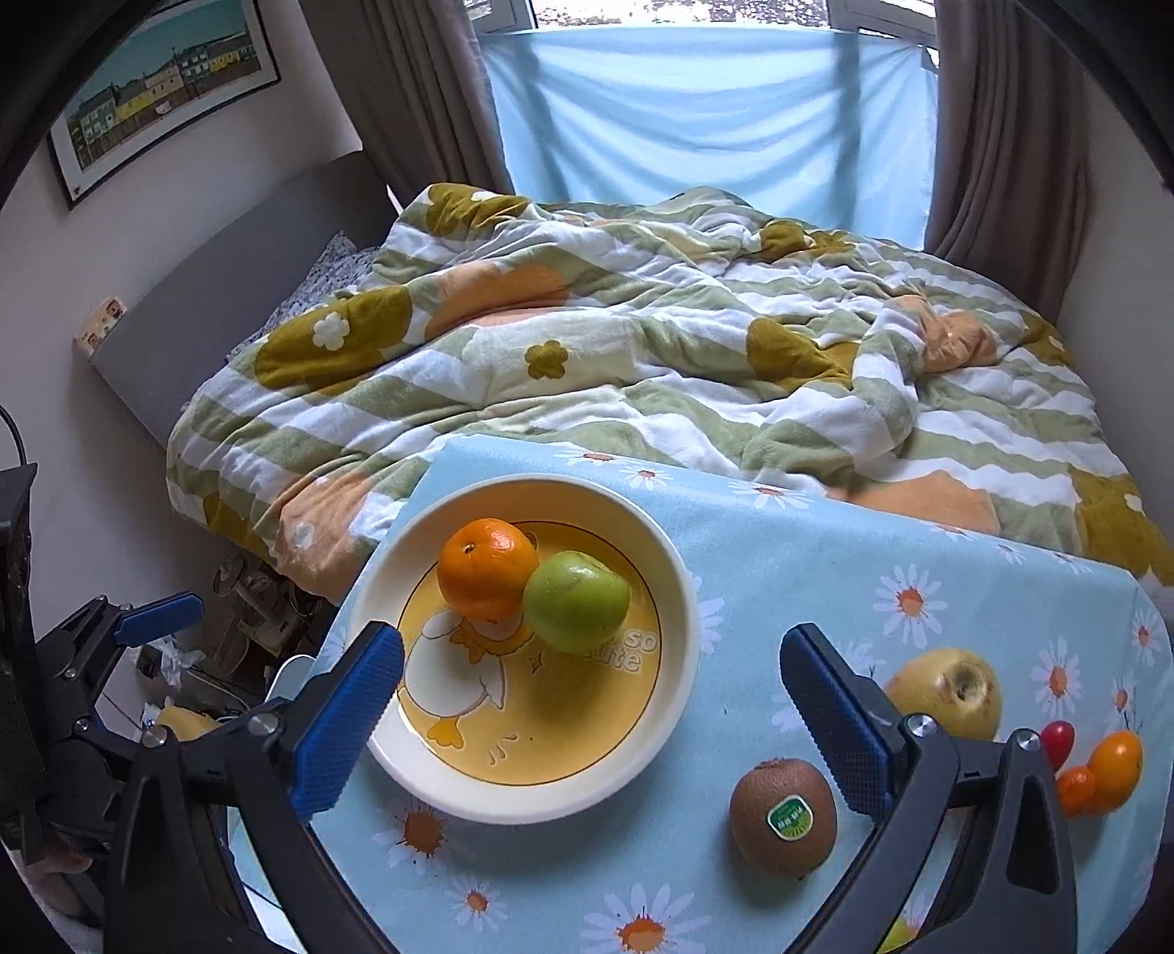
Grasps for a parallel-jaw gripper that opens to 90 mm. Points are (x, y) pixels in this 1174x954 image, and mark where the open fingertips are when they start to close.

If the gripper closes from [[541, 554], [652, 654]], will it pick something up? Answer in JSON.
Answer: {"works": true}

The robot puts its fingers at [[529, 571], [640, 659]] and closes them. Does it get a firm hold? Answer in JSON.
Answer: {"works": true}

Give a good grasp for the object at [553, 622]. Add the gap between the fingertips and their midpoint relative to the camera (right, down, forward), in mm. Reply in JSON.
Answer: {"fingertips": [[518, 645], [644, 579]], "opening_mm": 75, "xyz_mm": [-3, 58, 230]}

